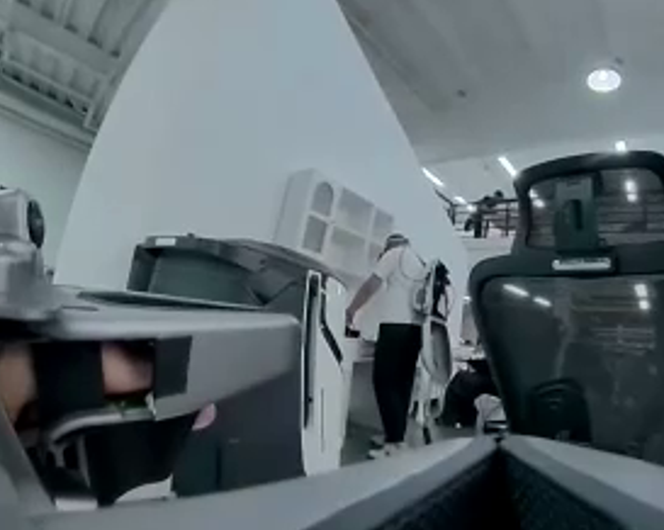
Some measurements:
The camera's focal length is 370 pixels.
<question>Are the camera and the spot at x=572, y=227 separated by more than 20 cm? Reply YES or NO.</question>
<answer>YES.</answer>
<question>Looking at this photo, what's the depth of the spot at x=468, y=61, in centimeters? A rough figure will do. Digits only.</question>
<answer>580</answer>
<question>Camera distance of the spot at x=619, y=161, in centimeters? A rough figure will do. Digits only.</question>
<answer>40</answer>
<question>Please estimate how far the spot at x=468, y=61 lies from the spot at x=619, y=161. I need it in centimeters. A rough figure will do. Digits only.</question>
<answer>671</answer>
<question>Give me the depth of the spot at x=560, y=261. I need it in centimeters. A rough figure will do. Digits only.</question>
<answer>47</answer>
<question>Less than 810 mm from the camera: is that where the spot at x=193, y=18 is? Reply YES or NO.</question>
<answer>NO.</answer>
